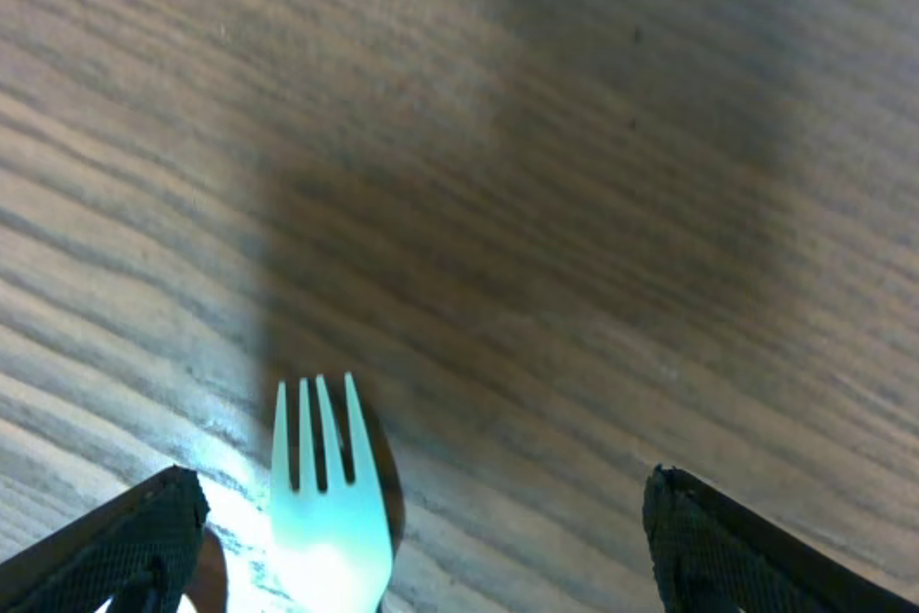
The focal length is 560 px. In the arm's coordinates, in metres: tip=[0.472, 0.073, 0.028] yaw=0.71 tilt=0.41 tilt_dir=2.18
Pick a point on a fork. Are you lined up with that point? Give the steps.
Fork: at (331, 535)
Spot straight below the gripper: (406, 437)
Offset right in the picture ~ -0.016 m
Offset up in the picture ~ -0.019 m
Picture right, in the arm's axes = (cos(yaw), sin(yaw)) = (cos(0.71), sin(0.71)) = (0.758, 0.652)
Picture up, in the arm's axes = (-sin(yaw), cos(yaw)) = (-0.652, 0.758)
Move = offset right * picture right + offset up * picture up = -0.016 * (0.758, 0.652) + (-0.019) * (-0.652, 0.758) = (0.000, -0.025) m
New position = tip + move = (0.472, 0.073) + (0.000, -0.025) = (0.472, 0.048) m
Distance to move = sqrt(0.000**2 + (-0.025)**2) = 0.025 m
Lined up (within 0.02 m)? 0.025 >= 0.02, so no
